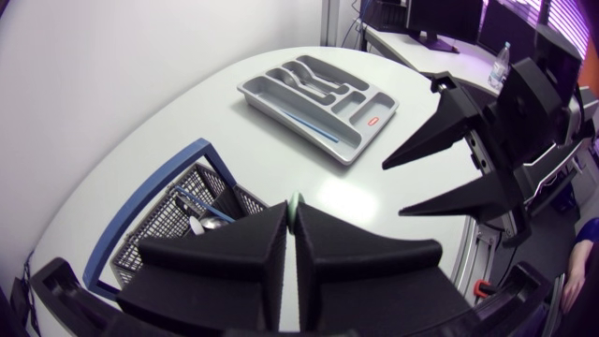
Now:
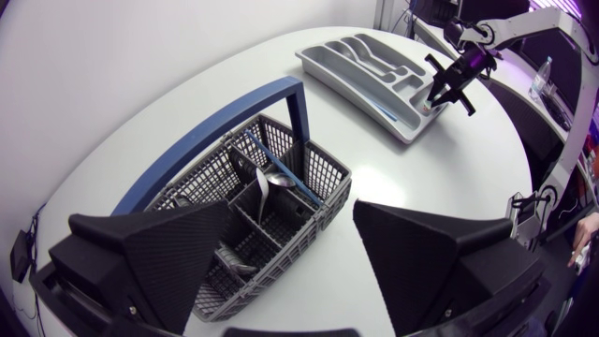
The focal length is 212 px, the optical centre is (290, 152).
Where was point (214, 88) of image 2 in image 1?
[167, 130]
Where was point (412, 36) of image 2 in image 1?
[364, 45]
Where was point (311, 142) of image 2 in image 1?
[238, 186]
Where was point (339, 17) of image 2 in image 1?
[286, 38]
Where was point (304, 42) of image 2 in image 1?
[248, 72]
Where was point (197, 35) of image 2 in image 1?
[148, 78]
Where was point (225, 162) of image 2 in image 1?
[173, 208]
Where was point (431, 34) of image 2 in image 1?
[382, 41]
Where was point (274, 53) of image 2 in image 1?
[221, 87]
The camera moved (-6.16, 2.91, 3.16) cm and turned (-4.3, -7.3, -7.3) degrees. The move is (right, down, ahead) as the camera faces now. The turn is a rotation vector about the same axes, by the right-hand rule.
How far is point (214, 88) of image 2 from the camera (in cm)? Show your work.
Match in image 1: (167, 130)
Lens distortion: too large to triangulate
Estimated depth ≈ 52.6 cm
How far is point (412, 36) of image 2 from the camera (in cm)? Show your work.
Match in image 1: (364, 45)
Lens distortion: too large to triangulate
Estimated depth ≈ 110.1 cm
